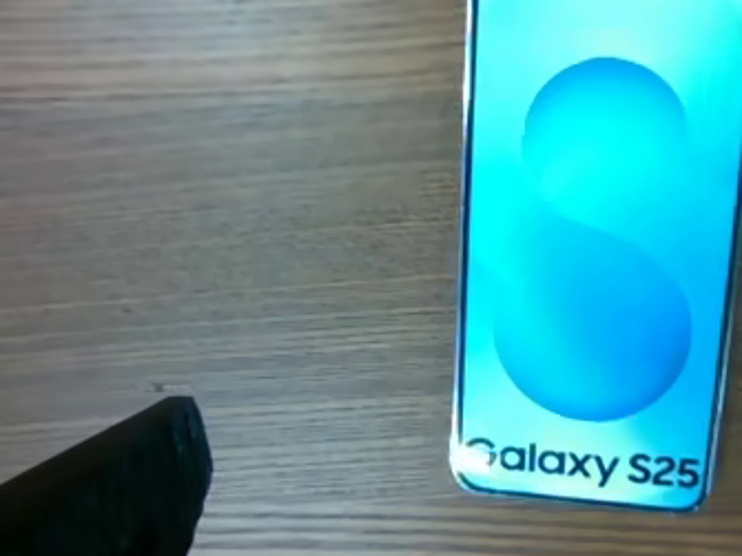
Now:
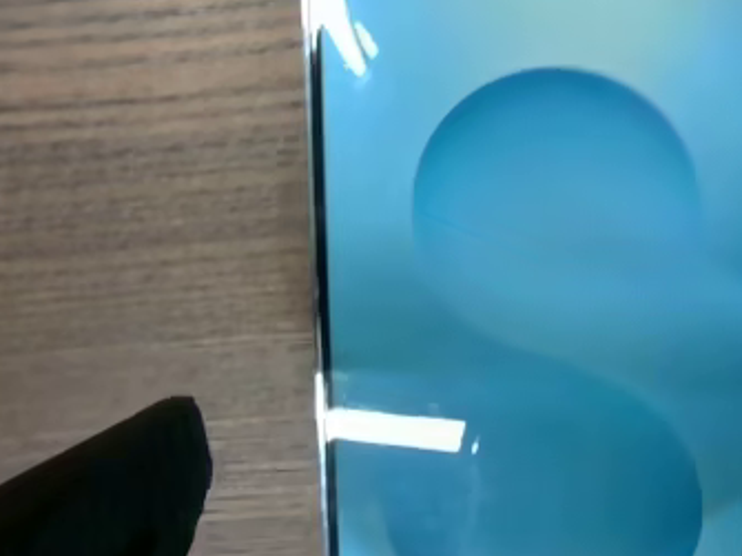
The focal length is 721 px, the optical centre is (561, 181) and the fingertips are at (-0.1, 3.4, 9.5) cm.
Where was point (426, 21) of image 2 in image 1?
[537, 30]
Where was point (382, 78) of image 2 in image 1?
[510, 63]
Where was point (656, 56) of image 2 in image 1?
[663, 52]
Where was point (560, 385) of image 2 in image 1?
[608, 251]
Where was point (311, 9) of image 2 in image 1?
[473, 26]
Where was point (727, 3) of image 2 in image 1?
[702, 23]
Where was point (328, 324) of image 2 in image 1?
[469, 210]
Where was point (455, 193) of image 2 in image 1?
[548, 130]
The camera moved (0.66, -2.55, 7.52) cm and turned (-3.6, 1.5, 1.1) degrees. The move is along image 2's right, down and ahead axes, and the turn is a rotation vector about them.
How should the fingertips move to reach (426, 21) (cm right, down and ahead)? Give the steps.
Match in image 1: (537, 30)
Lens distortion: small
With the camera's turn undone = (537, 30) rotated by (3.6, -1.5, -1.1) degrees = (514, -18)
Shift in x = 514 − 426 = 88 px
Pixels from centre = 514 − 561 = -47 px
Depth = (focal length × move right − pixels from centre × move ahead) / shift = (721 × 0.66 − (-47) × 7.52) / 88 = (475.86 − (-353.44)) / 88 = 829.3 / 88 = 9.4 cm
Right of the camera = (x − centre x) × depth / focal length = (426 − 561) × 9.4 / 721 = -1.8 cm
Down from the camera = (y − centre y) × depth / focal length = (21 − 181) × 9.4 / 721 = -2.1 cm
Offset = (right, down, depth) − fingertips = (-1.8, -2.1, 9.4) − (-0.1, 3.4, 9.5) = (-1.7, -5.5, -0.1) cm
Between the fingers? no
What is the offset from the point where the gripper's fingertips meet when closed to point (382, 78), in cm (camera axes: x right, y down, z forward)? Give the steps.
Match in image 1: (510, 63)
Lens distortion: small
With the camera's turn undone = (510, 63) rotated by (3.6, -1.5, -1.1) degrees = (488, 17)
Shift in x = 488 − 382 = 106 px
Pixels from centre = 488 − 561 = -73 px
Depth = (focal length × move right − pixels from centre × move ahead) / shift = (721 × 0.66 − (-73) × 7.52) / 106 = (475.86 − (-548.96)) / 106 = 1024.82 / 106 = 9.7 cm
Right of the camera = (x − centre x) × depth / focal length = (382 − 561) × 9.7 / 721 = -2.4 cm
Down from the camera = (y − centre y) × depth / focal length = (78 − 181) × 9.7 / 721 = -1.4 cm
Offset = (right, down, depth) − fingertips = (-2.4, -1.4, 9.7) − (-0.1, 3.4, 9.5) = (-2.3, -4.8, 0.2) cm
Between the fingers? no
